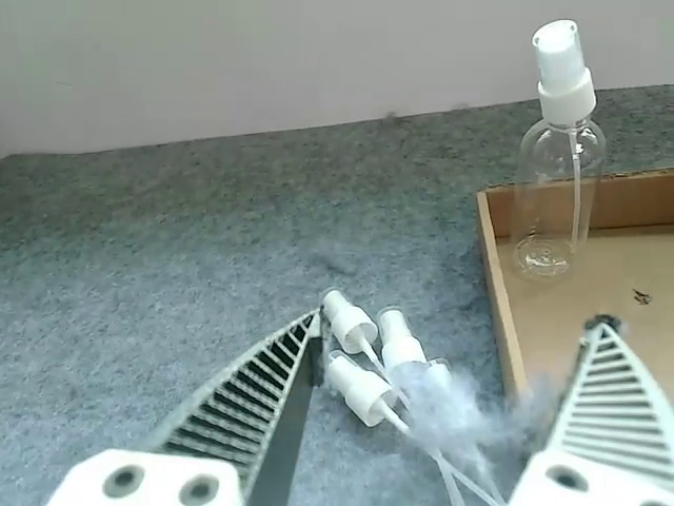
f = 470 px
[request] Distance of the spot at pixel 53,104 relative to the spot at pixel 385,210? Use centimetres. Leave out the unit.
[reply] 35.4
[request] Under 90 cm from the camera, the spot at pixel 373,193? (Y/N)
[reply] Y
[request] Determine whether the spot at pixel 385,210 is positioned farther from the camera than the spot at pixel 53,104. (Y/N)
[reply] N
